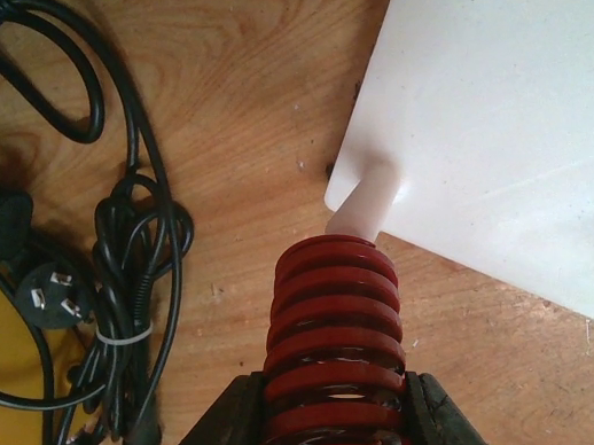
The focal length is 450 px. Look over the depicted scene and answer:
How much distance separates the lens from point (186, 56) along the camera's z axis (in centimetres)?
19.6

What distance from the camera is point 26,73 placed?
22.7 cm

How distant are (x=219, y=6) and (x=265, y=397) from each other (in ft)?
0.52

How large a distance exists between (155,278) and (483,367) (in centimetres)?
16.6

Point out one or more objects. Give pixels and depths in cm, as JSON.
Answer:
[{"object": "white board", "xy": [530, 118], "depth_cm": 14.7}, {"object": "large spring", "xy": [335, 336], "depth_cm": 8.4}, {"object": "white peg", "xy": [364, 201], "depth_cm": 13.9}]

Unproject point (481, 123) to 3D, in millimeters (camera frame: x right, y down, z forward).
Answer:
(65, -35, 153)

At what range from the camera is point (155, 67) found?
0.665 ft

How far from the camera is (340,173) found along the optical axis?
179 millimetres

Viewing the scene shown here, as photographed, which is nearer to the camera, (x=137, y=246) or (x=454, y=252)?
(x=454, y=252)

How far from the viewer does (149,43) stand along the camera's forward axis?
20.0 centimetres

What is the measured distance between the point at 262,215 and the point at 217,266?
41 millimetres

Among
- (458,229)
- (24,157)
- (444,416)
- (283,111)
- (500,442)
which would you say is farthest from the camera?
(24,157)

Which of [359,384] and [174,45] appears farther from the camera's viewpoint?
[174,45]

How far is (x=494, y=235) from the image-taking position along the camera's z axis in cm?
16.6

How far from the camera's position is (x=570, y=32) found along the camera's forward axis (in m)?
0.14

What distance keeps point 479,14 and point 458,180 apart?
0.06 metres

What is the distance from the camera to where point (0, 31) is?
0.22 metres

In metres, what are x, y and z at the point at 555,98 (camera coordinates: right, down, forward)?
(0.085, -0.041, 0.142)
